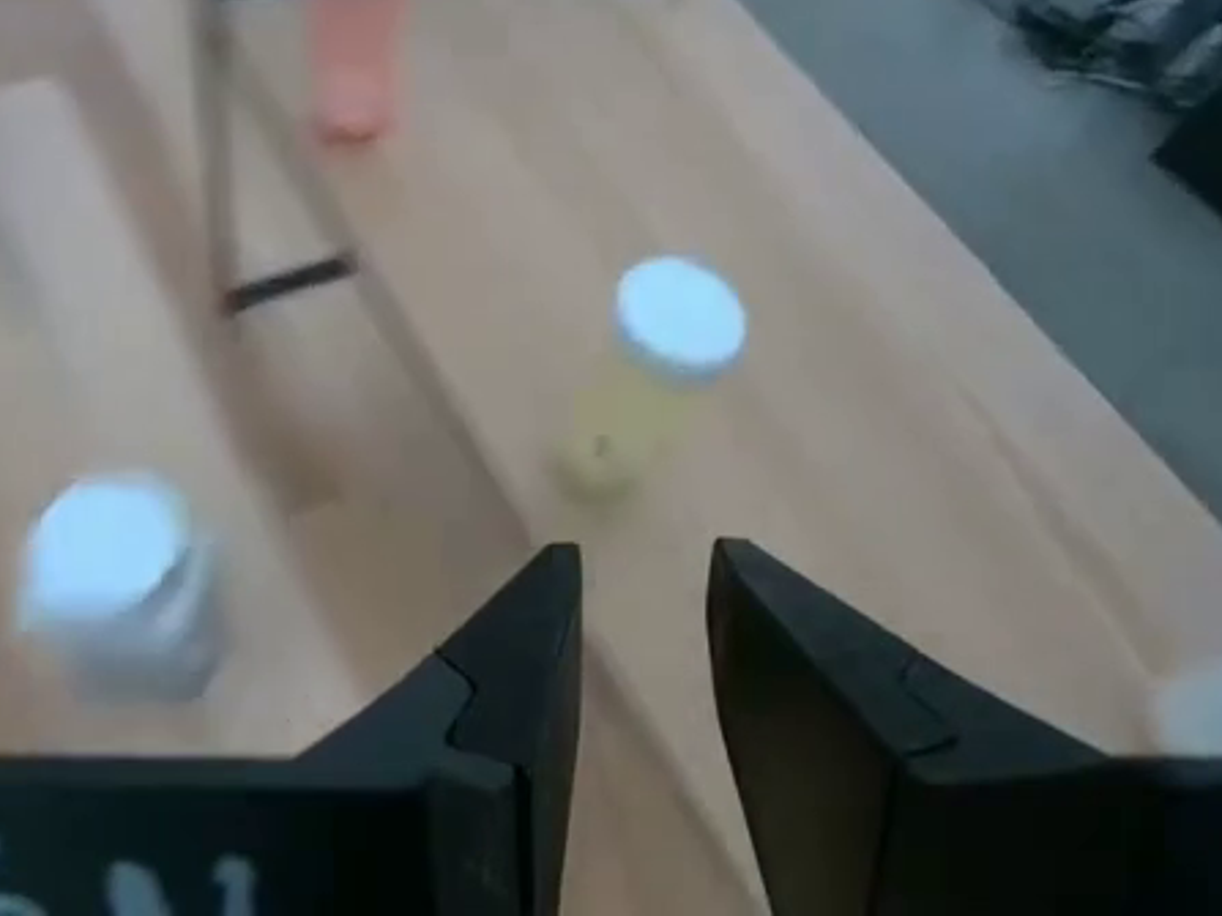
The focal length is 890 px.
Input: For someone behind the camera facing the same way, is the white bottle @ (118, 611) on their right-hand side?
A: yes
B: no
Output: B
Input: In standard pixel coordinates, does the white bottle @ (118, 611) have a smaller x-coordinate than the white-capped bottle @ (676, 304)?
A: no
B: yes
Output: B
